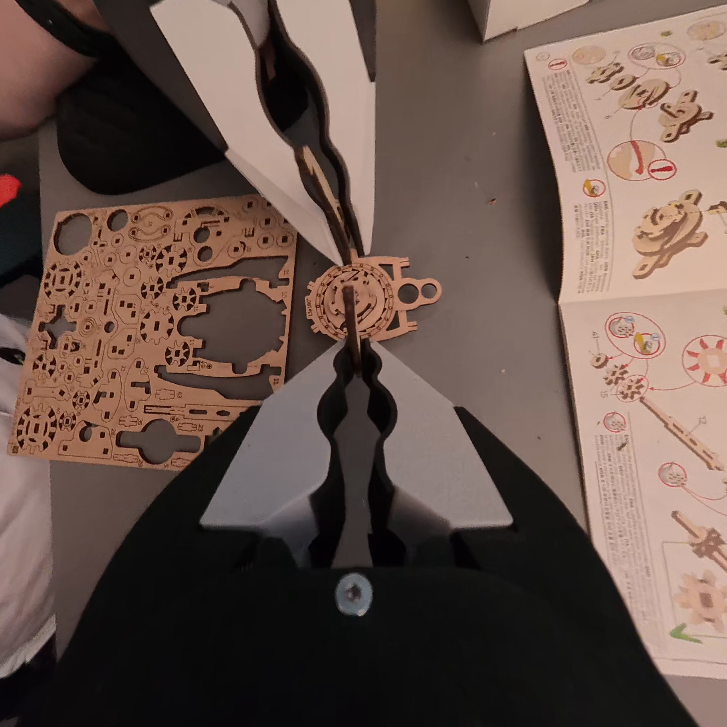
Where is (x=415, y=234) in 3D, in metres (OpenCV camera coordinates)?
(0.028, -0.070, 0.177)

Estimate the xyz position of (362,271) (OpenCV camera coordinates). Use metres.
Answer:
(-0.001, -0.046, 0.163)

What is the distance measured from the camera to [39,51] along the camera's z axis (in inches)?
7.75

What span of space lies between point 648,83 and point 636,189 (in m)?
0.063

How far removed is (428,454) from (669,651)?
146 millimetres

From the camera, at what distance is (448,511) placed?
0.066 m

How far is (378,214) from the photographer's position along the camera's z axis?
18.3 cm

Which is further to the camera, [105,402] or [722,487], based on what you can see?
[105,402]

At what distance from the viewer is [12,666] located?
0.291m

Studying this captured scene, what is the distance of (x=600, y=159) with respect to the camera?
15.0 cm

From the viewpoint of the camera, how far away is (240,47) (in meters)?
0.112

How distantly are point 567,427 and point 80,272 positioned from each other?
301 millimetres

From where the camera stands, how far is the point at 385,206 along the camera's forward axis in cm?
18.3

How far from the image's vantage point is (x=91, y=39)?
189mm

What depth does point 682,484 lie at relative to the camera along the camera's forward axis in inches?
5.30

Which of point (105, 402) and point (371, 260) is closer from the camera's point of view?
point (371, 260)

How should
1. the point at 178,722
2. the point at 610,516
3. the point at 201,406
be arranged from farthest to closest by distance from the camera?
the point at 201,406
the point at 610,516
the point at 178,722

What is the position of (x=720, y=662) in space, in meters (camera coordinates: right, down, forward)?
(0.137, 0.115, 0.122)

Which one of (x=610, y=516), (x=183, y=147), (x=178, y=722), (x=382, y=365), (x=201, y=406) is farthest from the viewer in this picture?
(x=183, y=147)

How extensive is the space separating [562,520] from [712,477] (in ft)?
0.409

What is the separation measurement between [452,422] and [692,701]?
15.6cm

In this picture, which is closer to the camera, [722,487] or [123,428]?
[722,487]

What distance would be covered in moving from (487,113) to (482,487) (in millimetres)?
203
